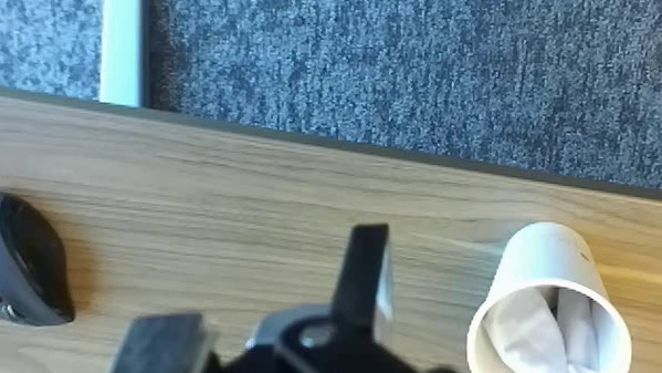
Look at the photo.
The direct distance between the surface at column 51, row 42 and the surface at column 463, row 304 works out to 106 centimetres.
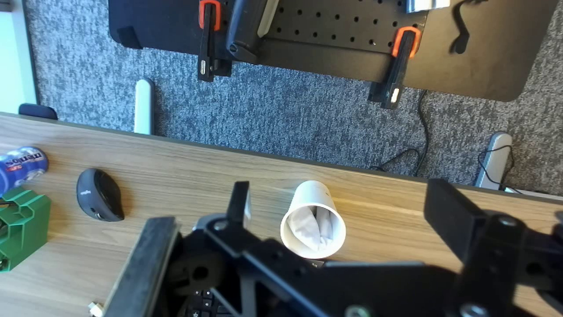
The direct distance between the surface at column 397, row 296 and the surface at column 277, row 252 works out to 3 centimetres.
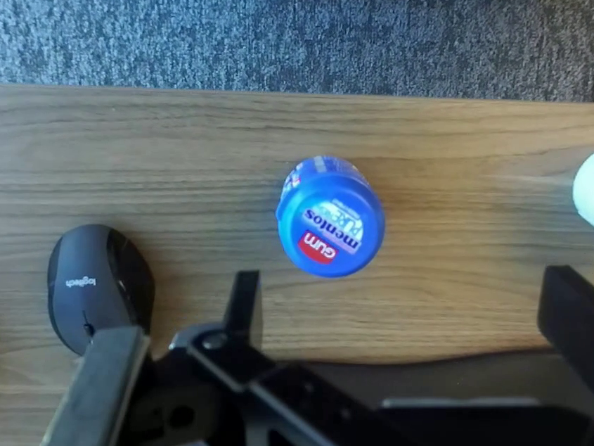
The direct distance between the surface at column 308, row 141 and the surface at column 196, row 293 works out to 14 centimetres.
